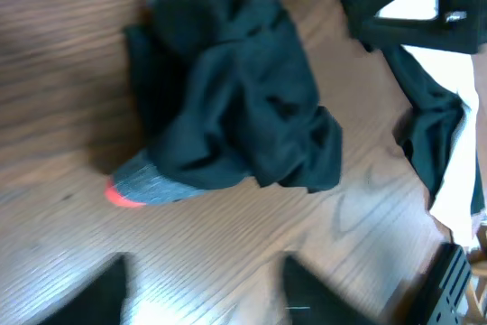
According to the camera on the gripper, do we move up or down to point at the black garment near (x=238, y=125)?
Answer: Camera frame says up.
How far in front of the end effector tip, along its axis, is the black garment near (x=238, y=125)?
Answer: It's 0.097 meters.
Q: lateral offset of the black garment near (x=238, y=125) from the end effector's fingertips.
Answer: 0.020 meters to the right to line up with the black garment near (x=238, y=125).
